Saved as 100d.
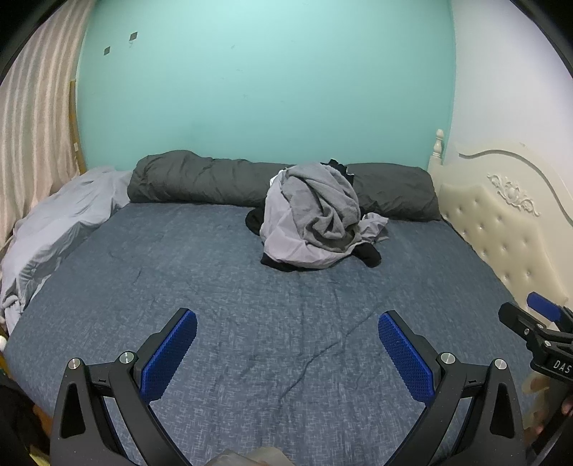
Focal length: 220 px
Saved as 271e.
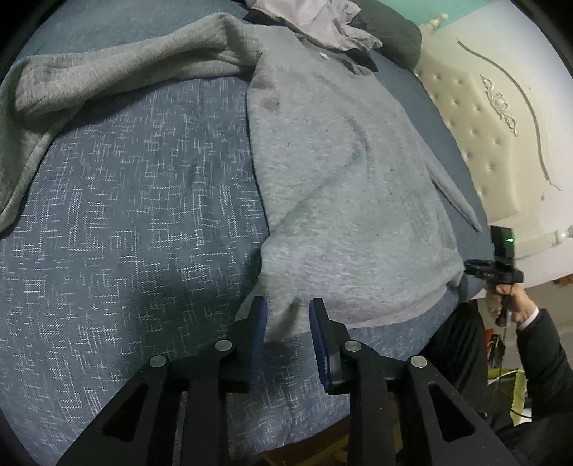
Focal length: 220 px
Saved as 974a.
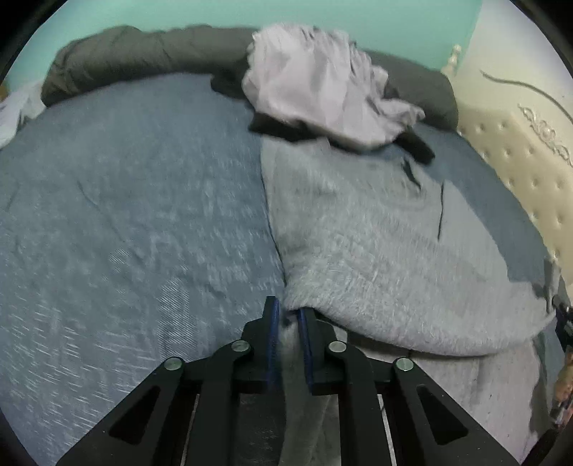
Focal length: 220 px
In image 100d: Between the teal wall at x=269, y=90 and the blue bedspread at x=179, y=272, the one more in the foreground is the blue bedspread.
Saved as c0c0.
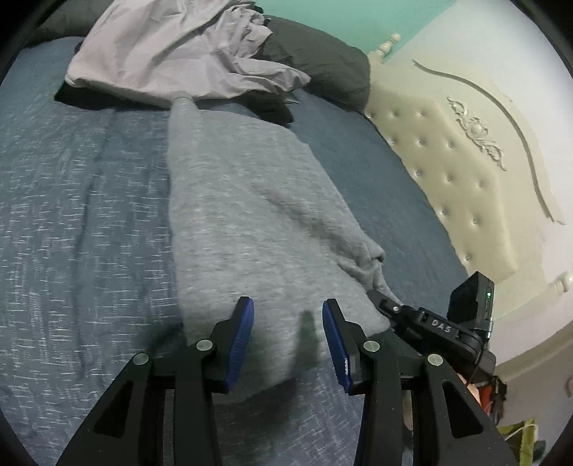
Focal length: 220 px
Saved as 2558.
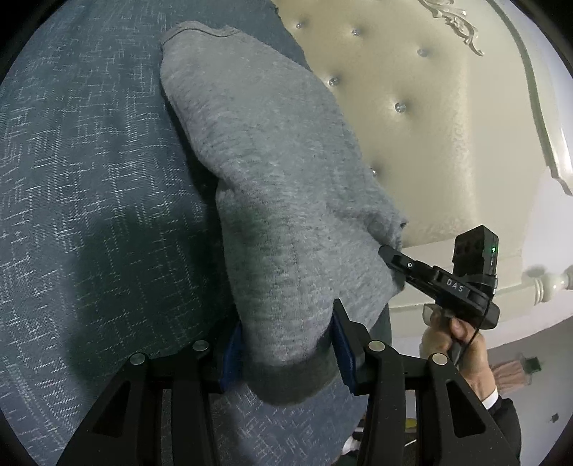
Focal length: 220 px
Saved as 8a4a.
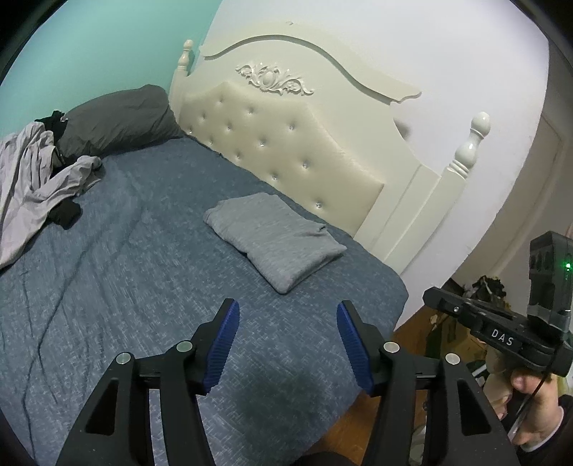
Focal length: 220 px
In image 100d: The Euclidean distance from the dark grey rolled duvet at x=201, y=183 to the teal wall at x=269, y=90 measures 0.66 m.
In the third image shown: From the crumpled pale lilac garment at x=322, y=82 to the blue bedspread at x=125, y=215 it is 0.36 m.
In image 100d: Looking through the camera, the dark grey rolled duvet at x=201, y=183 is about 1.02 m away.
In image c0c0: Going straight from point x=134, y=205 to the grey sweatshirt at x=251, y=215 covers 0.11 m.
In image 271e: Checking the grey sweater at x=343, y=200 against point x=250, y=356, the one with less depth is point x=250, y=356.
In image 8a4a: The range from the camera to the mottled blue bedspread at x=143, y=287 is 0.37 m.
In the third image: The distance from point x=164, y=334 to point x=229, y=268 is 0.07 m.
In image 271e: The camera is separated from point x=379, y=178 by 0.31 m.
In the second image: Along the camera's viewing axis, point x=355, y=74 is 0.40 m out.
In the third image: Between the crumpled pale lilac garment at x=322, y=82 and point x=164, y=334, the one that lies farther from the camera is the crumpled pale lilac garment at x=322, y=82.
